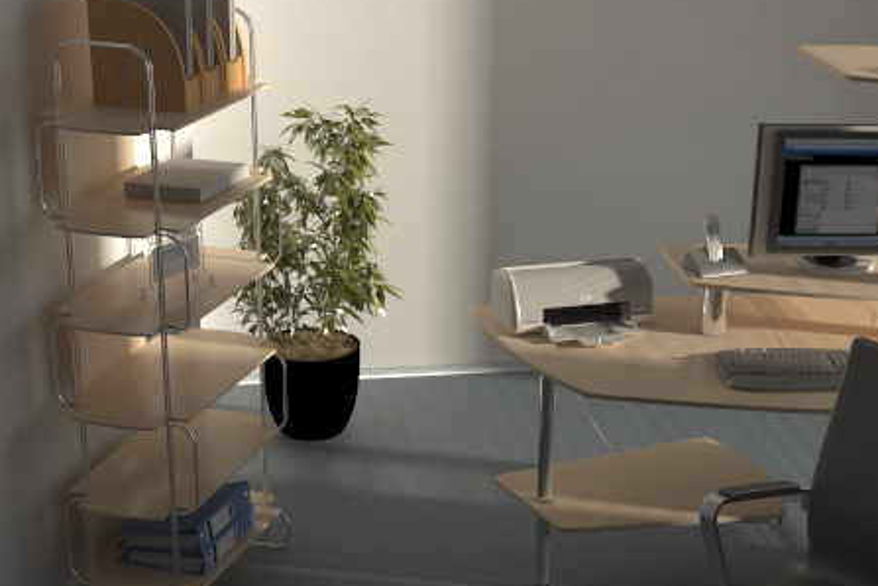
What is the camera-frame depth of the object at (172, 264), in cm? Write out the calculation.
Edges: (140, 291), (212, 272)
Actual size across the view ≈ 19.4 cm
Size in pixels = sqrt((212 - 140)^2 + (291 - 272)^2) = 74 px
Focal length ≈ 1740 px
Depth = focal length * actual size / size in pixels = 1740 * 19.4 / 74 = 456.2 cm
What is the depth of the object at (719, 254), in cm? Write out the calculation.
Edges: (715, 215), (715, 277)
Actual size across the view ≈ 17.5 cm
Size in pixels = 277 - 215 = 62 px
Depth = focal length * actual size / size in pixels = 1740 * 17.5 / 62 = 491.1 cm
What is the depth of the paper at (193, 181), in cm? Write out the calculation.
Edges: (123, 190), (248, 166)
Actual size across the view ≈ 33.3 cm
Size in pixels = sqrt((248 - 123)^2 + (190 - 166)^2) = 127 px
Depth = focal length * actual size / size in pixels = 1740 * 33.3 / 127 = 456.2 cm
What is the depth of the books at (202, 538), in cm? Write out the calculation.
Edges: (116, 561), (254, 517)
Actual size across the view ≈ 40.1 cm
Size in pixels = sqrt((254 - 116)^2 + (561 - 517)^2) = 145 px
Depth = focal length * actual size / size in pixels = 1740 * 40.1 / 145 = 481.2 cm
